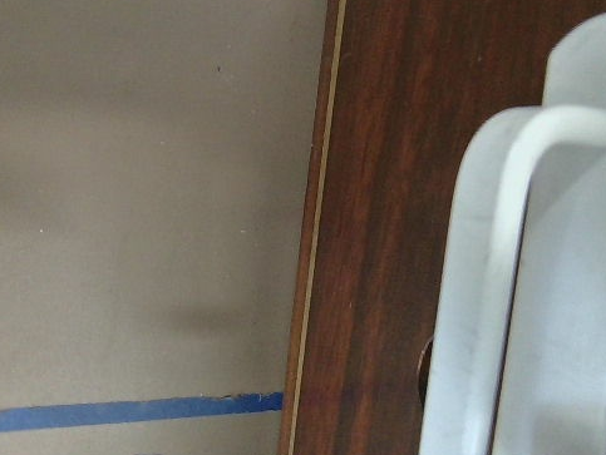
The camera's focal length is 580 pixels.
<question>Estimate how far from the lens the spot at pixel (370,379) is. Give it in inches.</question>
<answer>8.8 inches</answer>
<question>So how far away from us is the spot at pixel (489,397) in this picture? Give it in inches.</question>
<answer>4.5 inches</answer>
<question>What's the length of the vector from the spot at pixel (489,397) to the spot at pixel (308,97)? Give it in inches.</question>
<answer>7.4 inches</answer>
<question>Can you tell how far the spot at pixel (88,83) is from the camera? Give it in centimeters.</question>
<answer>22.8 centimeters</answer>
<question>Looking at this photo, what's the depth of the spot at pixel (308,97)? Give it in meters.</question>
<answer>0.273 meters</answer>
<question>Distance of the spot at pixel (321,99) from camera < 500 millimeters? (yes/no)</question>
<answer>yes</answer>
